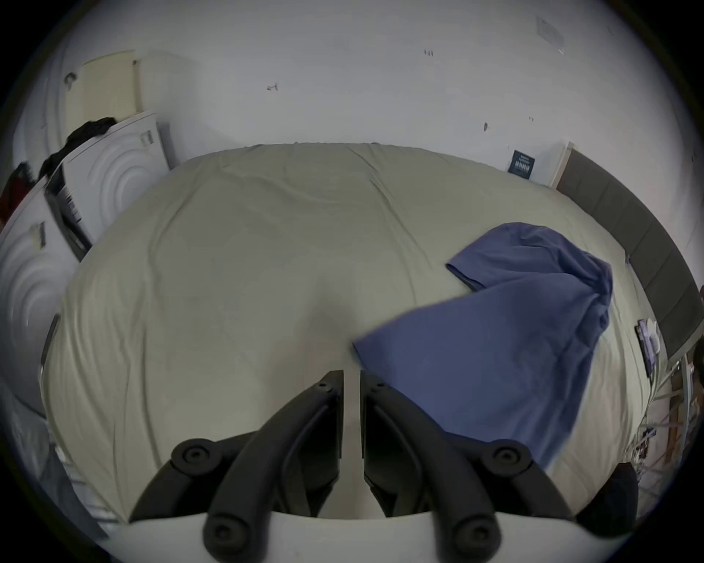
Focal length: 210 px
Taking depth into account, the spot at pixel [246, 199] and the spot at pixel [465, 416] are 44 cm apart.
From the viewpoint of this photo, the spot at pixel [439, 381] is 15 cm away.
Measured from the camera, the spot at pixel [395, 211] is 32 cm away.
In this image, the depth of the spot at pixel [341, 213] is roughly 31 cm.
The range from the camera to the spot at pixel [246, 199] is 34 cm.
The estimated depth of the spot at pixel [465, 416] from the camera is 13 cm.
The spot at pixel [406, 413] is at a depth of 6 cm.
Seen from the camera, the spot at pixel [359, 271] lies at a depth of 23 cm.
